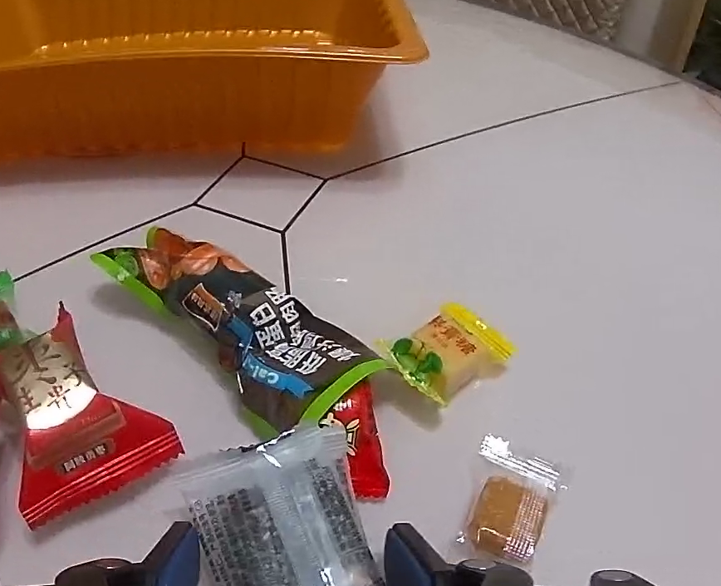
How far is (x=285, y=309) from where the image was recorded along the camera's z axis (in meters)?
0.20

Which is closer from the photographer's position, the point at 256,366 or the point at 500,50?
the point at 256,366

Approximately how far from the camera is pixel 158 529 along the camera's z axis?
6.45 inches

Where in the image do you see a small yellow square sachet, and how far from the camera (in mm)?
(448, 349), 207 mm

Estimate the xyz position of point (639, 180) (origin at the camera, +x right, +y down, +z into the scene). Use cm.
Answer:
(16.2, -6.9, 33.4)

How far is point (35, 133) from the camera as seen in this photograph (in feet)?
0.90

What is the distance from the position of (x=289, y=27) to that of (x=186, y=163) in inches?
6.97

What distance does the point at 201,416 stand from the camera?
0.19 m

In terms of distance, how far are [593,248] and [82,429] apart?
0.760 feet

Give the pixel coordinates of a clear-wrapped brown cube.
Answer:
(508,507)

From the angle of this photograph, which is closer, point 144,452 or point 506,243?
point 144,452

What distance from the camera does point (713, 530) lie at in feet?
0.60

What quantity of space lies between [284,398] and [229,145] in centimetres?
16.6

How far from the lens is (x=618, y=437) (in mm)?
206

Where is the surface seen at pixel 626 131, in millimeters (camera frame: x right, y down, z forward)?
(176, -111, 376)

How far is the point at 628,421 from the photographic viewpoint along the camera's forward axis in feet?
0.69

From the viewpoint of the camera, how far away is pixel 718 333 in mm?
252

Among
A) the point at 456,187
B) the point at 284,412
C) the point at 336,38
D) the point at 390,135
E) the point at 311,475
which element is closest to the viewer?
the point at 311,475

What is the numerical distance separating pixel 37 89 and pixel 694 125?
0.43 metres
